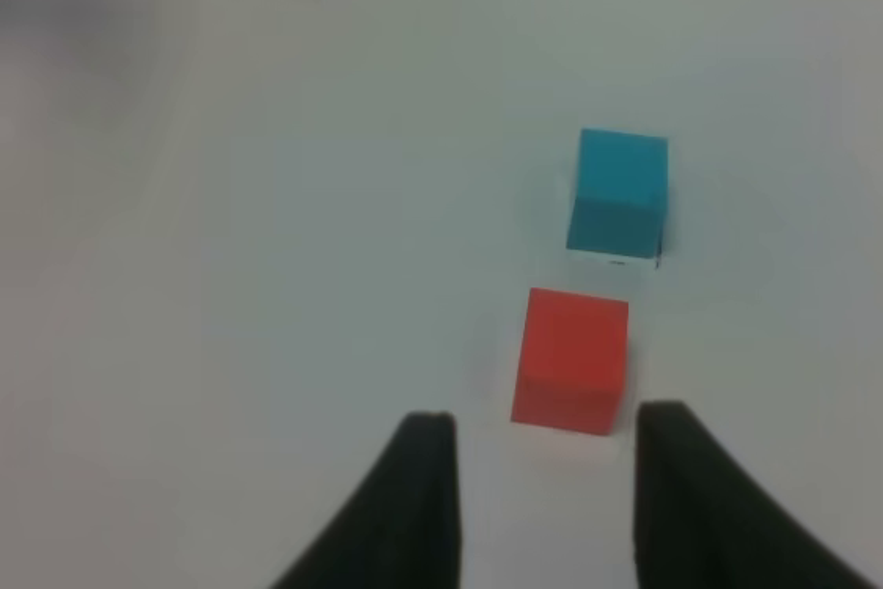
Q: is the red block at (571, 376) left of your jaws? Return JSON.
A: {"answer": false}
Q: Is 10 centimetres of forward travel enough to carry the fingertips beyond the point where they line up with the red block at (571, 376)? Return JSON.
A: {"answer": false}
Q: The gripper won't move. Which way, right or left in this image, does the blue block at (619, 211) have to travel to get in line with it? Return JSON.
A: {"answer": "left"}
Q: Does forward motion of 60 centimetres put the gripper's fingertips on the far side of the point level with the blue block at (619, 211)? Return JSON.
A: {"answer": true}
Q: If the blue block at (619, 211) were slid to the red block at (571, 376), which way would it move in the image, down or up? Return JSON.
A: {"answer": "down"}
